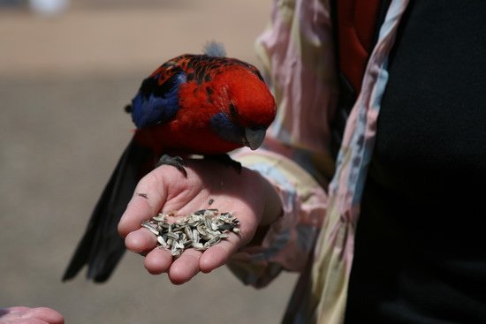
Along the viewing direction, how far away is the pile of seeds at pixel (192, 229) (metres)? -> Looks like 0.781 metres.
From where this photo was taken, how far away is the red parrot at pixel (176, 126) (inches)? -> Roughly 35.8 inches from the viewpoint.
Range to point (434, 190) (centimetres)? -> 79.9 centimetres.
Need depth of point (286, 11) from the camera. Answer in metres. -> Approximately 0.862 metres.
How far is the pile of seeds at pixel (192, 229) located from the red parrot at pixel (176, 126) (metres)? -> It's about 0.154 metres.
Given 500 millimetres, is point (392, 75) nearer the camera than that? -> Nope
